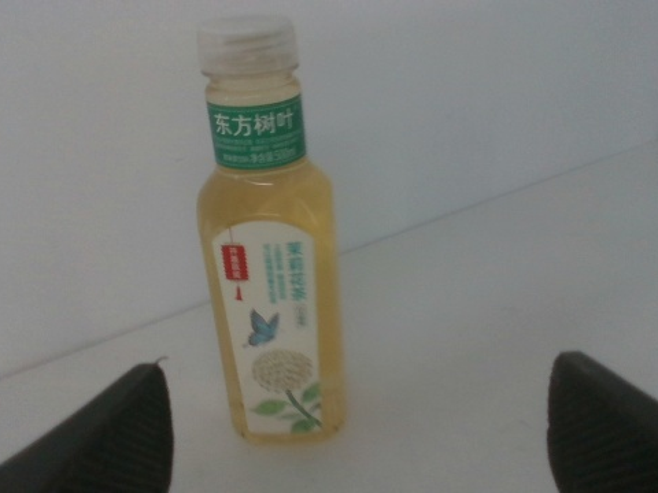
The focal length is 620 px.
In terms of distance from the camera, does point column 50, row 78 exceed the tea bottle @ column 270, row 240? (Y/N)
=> Y
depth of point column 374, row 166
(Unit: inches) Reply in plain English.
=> In camera coordinates, point column 374, row 166 has a depth of 19.9 inches.
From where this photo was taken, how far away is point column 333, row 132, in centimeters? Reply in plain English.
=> The distance between the lens and point column 333, row 132 is 47.1 centimeters.
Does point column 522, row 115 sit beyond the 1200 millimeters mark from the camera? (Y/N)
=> N
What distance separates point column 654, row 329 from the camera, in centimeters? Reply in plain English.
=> The estimated depth of point column 654, row 329 from the camera is 39.5 centimeters.
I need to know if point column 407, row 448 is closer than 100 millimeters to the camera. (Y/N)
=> N
